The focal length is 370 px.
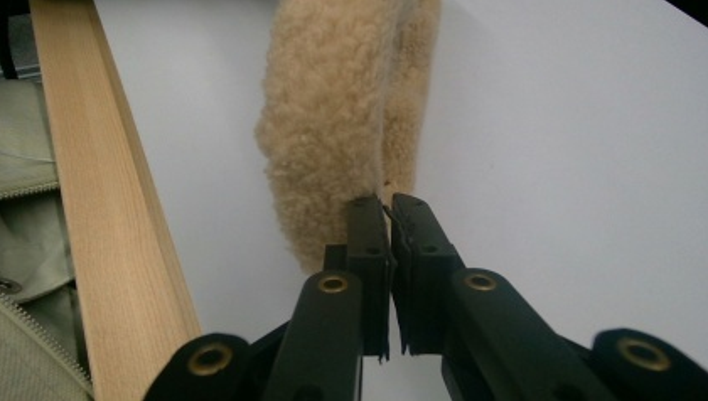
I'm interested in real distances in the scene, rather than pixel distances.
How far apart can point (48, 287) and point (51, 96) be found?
131 mm

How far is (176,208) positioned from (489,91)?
0.23m

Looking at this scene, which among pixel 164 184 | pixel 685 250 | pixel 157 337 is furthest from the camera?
pixel 685 250

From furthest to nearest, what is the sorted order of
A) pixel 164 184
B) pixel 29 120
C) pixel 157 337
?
pixel 29 120
pixel 164 184
pixel 157 337

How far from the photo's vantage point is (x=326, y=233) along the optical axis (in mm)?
104

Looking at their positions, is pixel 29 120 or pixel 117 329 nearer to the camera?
pixel 117 329

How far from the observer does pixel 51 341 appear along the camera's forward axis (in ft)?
0.60

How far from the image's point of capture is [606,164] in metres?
0.25

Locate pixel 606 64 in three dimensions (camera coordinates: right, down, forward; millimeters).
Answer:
(217, -117, 313)

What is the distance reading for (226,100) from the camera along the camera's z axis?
0.24 m

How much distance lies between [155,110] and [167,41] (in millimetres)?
69

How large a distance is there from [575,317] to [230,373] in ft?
0.64

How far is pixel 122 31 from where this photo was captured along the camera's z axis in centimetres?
26.1

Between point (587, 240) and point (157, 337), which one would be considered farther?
point (587, 240)

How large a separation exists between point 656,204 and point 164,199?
11.88 inches

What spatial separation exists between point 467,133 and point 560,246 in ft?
0.30

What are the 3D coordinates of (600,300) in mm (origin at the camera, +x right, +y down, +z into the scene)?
(133, 54, 196)

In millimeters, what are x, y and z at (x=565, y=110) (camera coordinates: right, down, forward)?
(160, -68, 275)

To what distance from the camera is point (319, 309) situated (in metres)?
0.06

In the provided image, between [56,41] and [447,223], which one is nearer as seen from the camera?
[447,223]

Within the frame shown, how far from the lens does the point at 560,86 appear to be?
0.951ft

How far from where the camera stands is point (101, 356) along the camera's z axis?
17.1cm

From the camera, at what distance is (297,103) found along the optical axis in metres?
0.09
